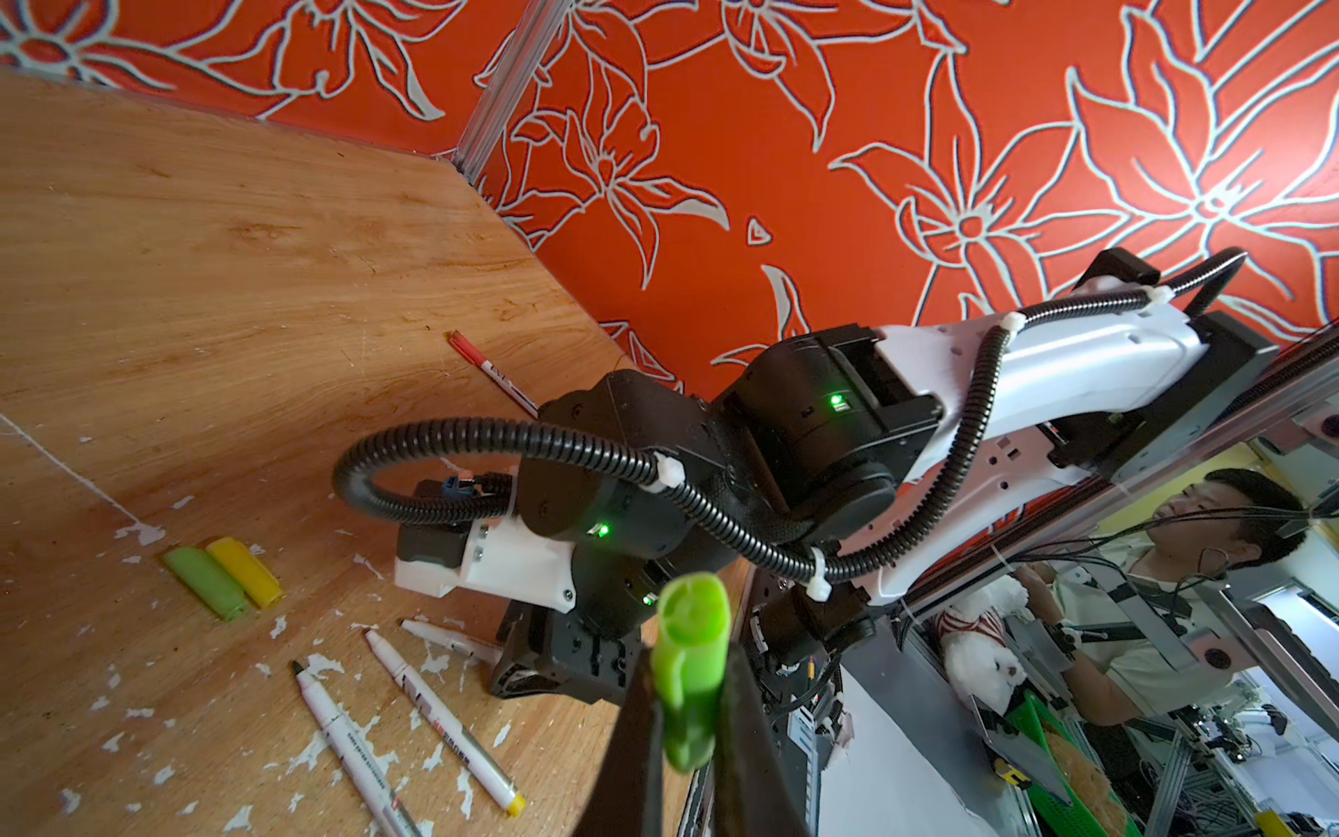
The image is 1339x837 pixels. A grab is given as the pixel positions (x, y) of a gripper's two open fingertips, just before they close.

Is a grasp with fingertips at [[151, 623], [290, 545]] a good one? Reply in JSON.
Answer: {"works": true}

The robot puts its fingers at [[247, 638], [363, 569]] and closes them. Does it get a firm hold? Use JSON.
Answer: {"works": false, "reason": "slips"}

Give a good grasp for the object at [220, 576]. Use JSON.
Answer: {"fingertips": [[166, 614], [280, 551]]}

